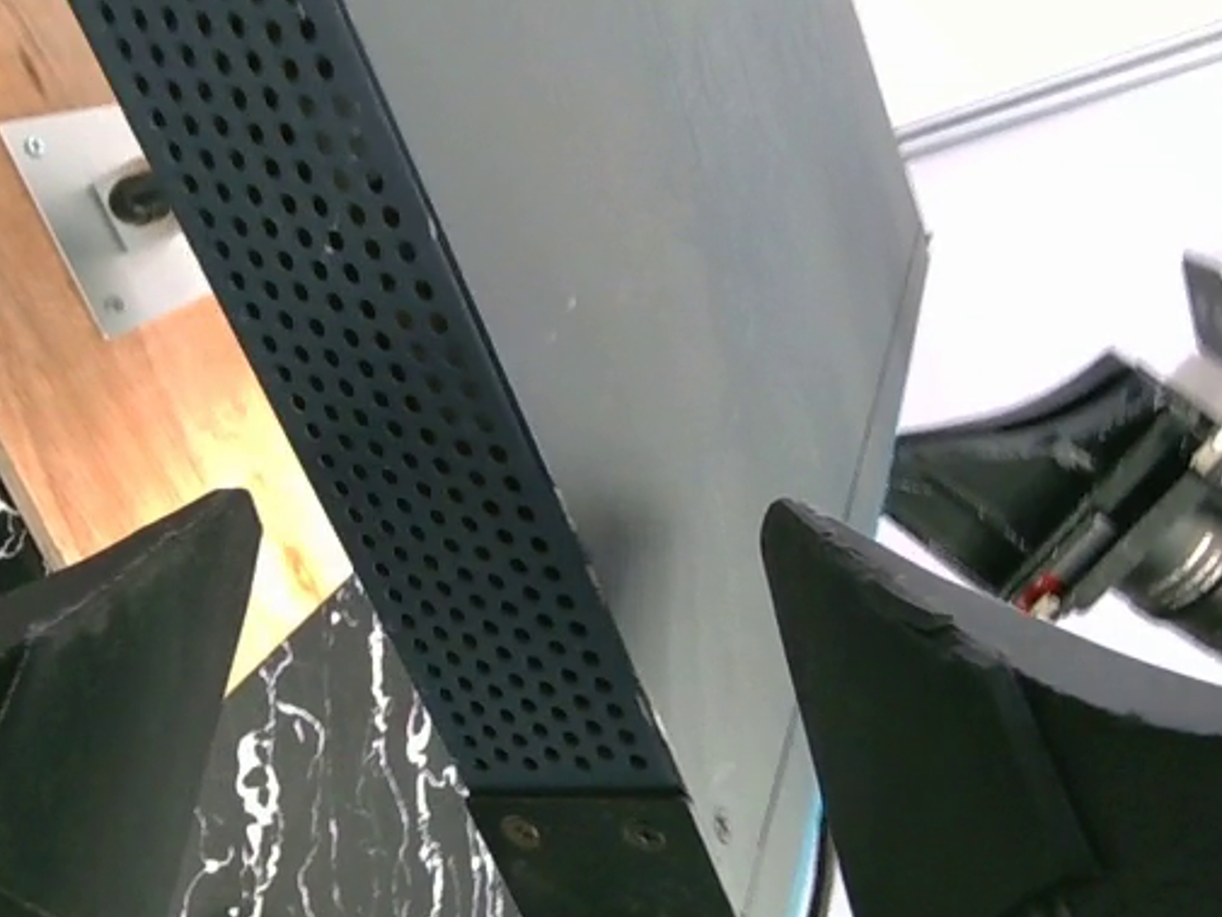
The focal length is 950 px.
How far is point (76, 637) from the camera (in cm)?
9.0
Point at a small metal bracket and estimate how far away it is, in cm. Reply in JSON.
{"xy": [139, 272], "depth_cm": 44.3}
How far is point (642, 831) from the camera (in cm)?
14.9
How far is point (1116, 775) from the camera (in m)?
0.06
